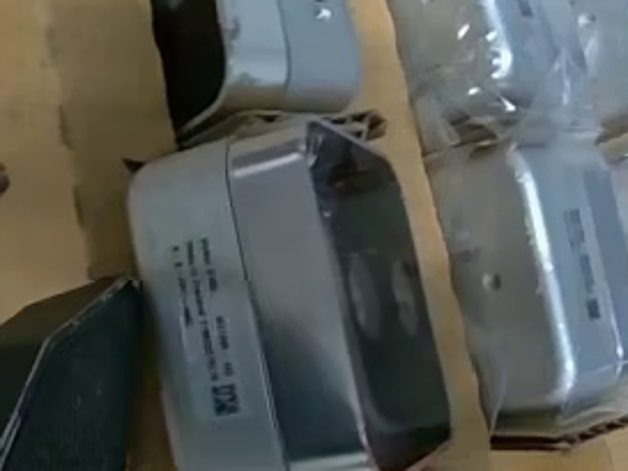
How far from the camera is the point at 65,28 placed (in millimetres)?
108

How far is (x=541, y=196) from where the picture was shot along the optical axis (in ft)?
0.456

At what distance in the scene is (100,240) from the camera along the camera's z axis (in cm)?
10.3

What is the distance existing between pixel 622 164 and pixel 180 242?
0.095 metres

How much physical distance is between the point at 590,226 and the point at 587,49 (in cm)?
3.9

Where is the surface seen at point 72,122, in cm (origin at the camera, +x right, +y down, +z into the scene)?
(-2.8, -1.3, 10.4)

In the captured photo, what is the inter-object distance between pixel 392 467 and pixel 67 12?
2.55 inches

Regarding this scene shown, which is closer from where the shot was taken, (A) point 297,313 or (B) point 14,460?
(B) point 14,460

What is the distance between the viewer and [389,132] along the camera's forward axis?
0.134m

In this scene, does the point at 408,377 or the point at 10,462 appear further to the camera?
the point at 408,377

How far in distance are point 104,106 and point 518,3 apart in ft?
0.239

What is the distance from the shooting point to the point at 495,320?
0.431 feet

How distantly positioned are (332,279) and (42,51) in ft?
0.145

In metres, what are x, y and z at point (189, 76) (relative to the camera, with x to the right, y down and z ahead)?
(-0.015, -0.020, 0.113)

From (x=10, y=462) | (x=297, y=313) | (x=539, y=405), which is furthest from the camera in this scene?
(x=539, y=405)

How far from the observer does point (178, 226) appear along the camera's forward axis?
97mm

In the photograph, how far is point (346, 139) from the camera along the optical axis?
0.336 feet

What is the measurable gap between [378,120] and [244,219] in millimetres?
43

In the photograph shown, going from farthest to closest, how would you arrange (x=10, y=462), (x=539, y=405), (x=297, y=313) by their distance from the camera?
(x=539, y=405) → (x=297, y=313) → (x=10, y=462)

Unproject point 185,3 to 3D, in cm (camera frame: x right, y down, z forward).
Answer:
(-1.6, -2.9, 11.4)

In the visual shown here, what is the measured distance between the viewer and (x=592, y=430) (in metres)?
0.146

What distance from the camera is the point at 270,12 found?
0.383ft

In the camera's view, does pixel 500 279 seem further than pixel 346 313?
Yes
